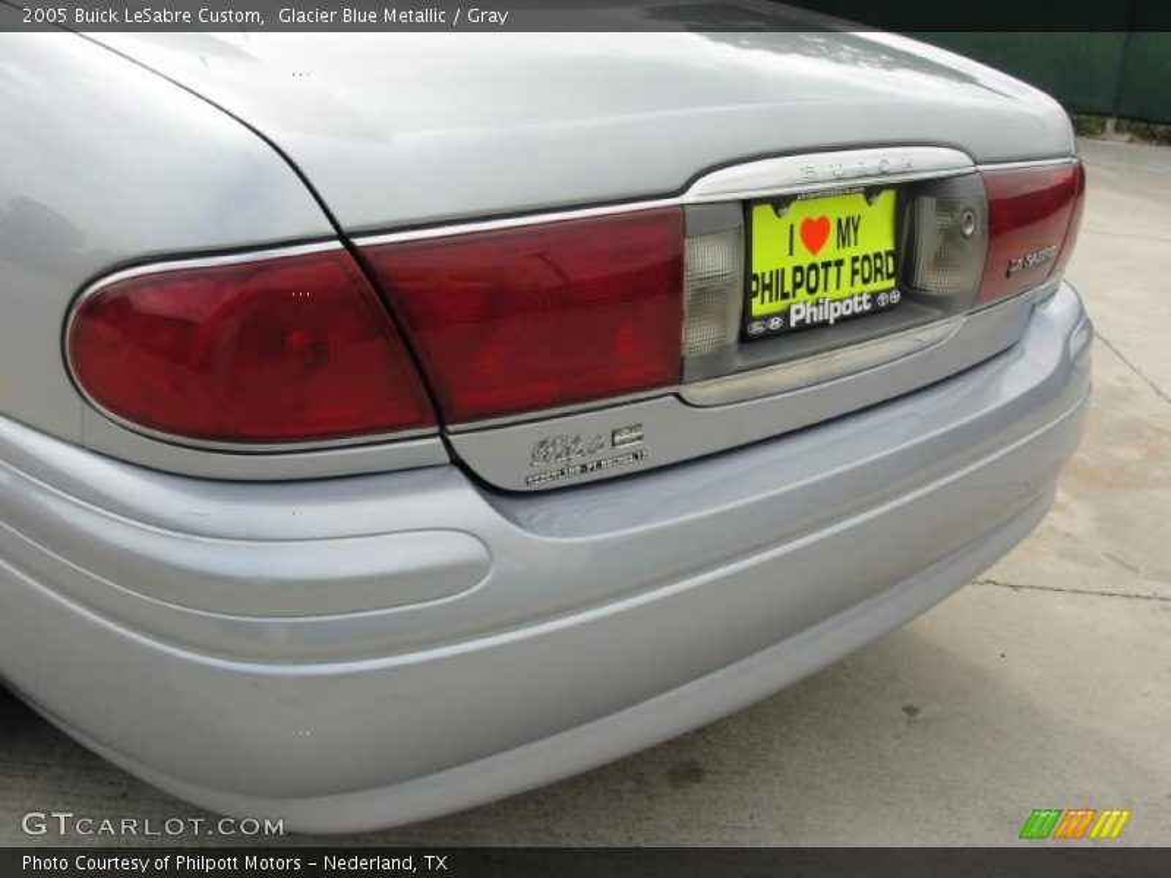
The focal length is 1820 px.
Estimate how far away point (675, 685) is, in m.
1.996
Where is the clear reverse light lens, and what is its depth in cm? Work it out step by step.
Position in the image: (713, 290)
Opposite edges: (706, 353), (719, 231)
Apparent span = sqrt((719 - 706)^2 + (353 - 231)^2) = 123 px
Real span: about 13.0 cm
Depth = focal length * real span / apparent span = 1820 * 13.0 / 123 = 192.4 cm
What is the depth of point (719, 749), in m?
2.542
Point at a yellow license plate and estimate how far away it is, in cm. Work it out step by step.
Position in the image: (820, 261)
Opposite edges: (745, 308), (893, 220)
Apparent span = sqrt((893 - 745)^2 + (308 - 220)^2) = 172 px
Real span: about 19.3 cm
Depth = focal length * real span / apparent span = 1820 * 19.3 / 172 = 204.2 cm
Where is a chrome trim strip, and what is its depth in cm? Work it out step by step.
Position in the image: (735, 186)
Opposite edges: (353, 239), (963, 155)
Apparent span = sqrt((963 - 353)^2 + (239 - 155)^2) = 616 px
Real span: about 67.7 cm
Depth = focal length * real span / apparent span = 1820 * 67.7 / 616 = 200.0 cm
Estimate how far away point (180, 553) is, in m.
1.729
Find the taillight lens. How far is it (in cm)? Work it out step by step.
Position in the image: (249, 351)
Opposite edges: (68, 340), (410, 363)
Apparent span = sqrt((410 - 68)^2 + (363 - 340)^2) = 343 px
Real span: about 32.8 cm
Depth = focal length * real span / apparent span = 1820 * 32.8 / 343 = 174.0 cm
